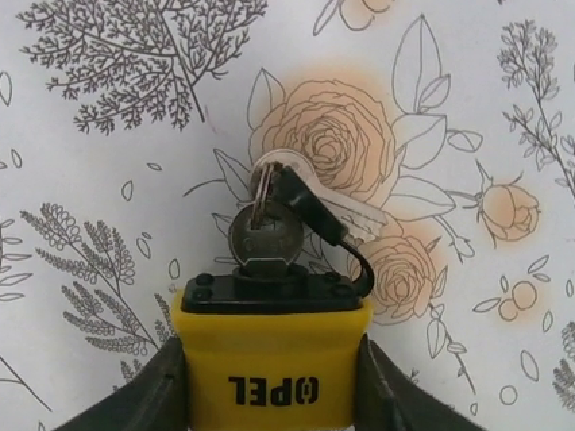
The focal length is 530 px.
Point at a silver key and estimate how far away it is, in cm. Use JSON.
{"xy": [265, 249], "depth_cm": 13.3}
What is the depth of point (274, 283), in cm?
13.0
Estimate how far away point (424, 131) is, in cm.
14.9
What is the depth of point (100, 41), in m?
0.136
